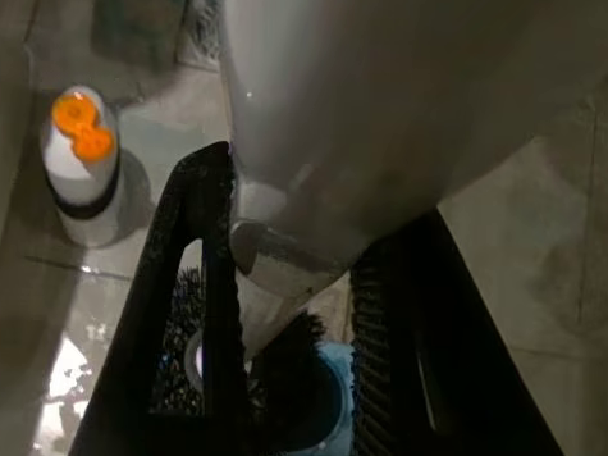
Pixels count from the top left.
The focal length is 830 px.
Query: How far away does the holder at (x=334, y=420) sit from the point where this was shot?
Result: 649 mm
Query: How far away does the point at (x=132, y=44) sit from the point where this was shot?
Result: 870 mm
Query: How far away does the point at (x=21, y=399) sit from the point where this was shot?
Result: 770 mm
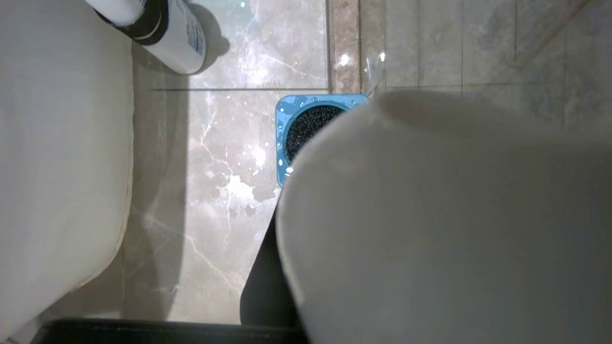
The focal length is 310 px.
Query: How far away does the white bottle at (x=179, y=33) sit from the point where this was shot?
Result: 371 mm
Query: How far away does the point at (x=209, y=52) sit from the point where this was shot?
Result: 475 mm
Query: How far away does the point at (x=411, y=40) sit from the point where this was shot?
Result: 465 mm
